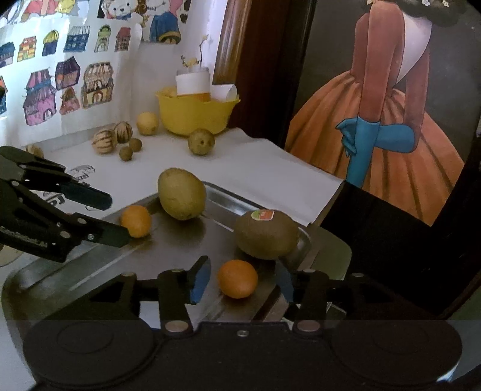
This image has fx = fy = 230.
> A person stands in front of the camera, facing it. Which of their hands, left or right, is farther from the metal tray at (x=87, y=269)?
A) left
B) right
A) left
> Suppose a bug flipped the camera feed horizontally. Would the striped melon at (x=104, y=143) then show up to the left or right of the small orange at (x=237, y=278)?
A) right
B) left
A) right
> Cutting a taut straight cable from the camera to each object, which object, the small orange at (x=237, y=278) or the striped melon at (x=104, y=143), gets the shorter cable?
A) the small orange
B) the striped melon
A) the small orange
> If a strip of tape covers one side edge of the picture far enough to hide the small orange at (x=237, y=278) but not the striped melon at (x=104, y=143), which edge is it on: right or left?
A) left
B) right
B) right
